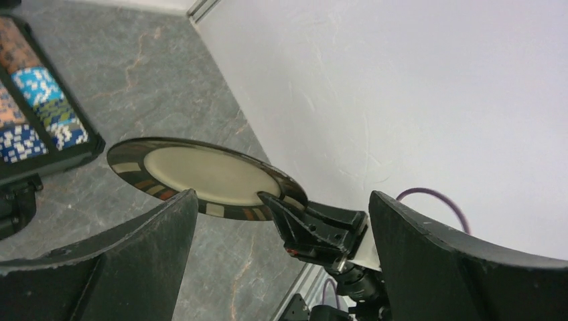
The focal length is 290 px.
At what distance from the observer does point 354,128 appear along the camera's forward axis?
2.307 feet

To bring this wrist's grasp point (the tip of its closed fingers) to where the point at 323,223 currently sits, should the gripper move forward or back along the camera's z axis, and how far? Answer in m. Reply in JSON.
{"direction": "forward", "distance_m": 0.191}

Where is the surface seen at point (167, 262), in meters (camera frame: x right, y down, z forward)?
(-0.046, 0.038, 0.109)

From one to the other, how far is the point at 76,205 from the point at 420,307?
45.0cm

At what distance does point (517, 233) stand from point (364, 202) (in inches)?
13.16

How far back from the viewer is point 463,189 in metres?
0.645

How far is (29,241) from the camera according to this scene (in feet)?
1.128

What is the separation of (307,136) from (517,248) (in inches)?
21.38

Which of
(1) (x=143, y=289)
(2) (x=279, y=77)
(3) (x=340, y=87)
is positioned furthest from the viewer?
(2) (x=279, y=77)

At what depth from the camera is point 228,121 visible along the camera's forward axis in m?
0.711

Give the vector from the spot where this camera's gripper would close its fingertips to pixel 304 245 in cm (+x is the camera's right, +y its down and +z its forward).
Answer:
(2.2, 8.6, 21.0)

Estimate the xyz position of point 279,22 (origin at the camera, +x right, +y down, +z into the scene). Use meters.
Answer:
(-0.022, -0.337, 0.698)

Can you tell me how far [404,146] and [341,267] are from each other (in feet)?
1.422

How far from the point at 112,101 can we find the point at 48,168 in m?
0.189

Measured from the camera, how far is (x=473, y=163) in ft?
2.032

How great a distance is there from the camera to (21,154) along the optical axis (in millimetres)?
312

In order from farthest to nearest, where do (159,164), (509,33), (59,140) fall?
(509,33), (59,140), (159,164)

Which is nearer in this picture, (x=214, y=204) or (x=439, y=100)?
(x=214, y=204)

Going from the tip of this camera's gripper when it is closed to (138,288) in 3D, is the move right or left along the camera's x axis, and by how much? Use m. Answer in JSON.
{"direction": "left", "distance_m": 0.044}

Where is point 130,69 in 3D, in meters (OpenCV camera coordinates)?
(-0.299, -0.173, 0.543)

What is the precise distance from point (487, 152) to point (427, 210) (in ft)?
0.612

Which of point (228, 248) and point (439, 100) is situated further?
point (439, 100)

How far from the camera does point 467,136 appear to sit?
607 millimetres

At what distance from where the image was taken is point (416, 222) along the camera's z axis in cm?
9.9

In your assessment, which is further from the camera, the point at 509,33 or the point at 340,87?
the point at 340,87

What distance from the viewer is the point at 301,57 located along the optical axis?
0.703m

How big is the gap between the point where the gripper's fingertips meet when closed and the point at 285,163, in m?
0.668
